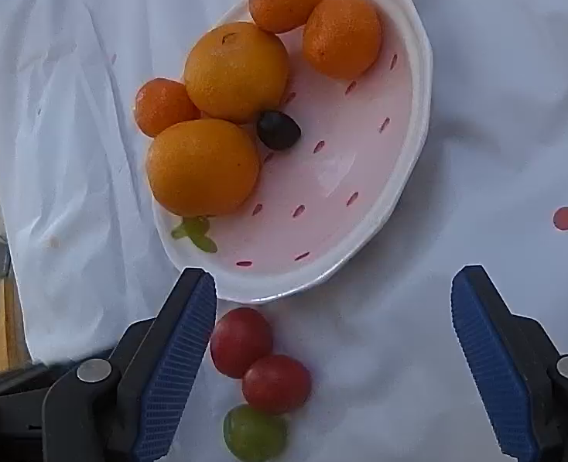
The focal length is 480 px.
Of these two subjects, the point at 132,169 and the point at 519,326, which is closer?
the point at 519,326

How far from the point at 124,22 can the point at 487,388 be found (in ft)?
1.39

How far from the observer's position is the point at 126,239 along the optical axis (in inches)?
13.02

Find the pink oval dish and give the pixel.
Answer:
(353, 213)

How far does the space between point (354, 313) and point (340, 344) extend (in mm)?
18

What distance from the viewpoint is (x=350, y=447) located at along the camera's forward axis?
203mm

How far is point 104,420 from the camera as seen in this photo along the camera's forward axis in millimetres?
78

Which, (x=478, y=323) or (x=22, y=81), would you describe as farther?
(x=22, y=81)

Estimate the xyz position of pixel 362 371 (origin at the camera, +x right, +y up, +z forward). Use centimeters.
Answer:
(3.4, -6.5, 20.8)

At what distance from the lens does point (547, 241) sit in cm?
16.1

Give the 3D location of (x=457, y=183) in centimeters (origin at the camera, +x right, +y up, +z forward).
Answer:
(7.3, 1.9, 19.2)

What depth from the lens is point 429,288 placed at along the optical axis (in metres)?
0.19

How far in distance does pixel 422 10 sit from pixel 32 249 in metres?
0.38

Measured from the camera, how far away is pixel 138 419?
7.8 cm

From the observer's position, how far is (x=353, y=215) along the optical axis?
0.748 ft

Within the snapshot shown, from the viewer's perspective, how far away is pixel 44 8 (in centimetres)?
47.1

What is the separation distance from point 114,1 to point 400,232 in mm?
375

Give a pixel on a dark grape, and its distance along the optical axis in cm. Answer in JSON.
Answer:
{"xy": [279, 130], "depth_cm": 25.7}

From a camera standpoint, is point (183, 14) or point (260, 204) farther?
point (183, 14)
